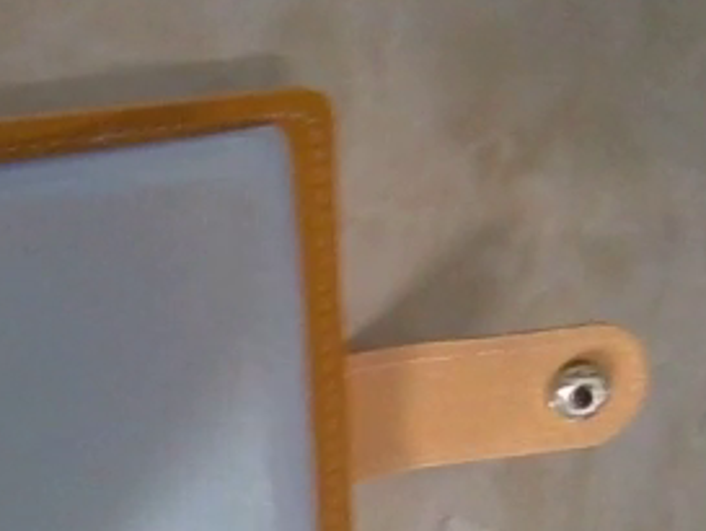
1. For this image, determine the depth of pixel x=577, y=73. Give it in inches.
Estimated at 8.4 inches.
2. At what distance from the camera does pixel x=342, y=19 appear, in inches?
It's roughly 6.2 inches from the lens.
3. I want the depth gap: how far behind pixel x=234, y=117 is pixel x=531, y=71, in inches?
Around 2.7 inches, I think.
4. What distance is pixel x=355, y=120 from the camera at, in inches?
Estimated at 6.4 inches.
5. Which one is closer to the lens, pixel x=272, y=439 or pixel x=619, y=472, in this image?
Going with pixel x=272, y=439.
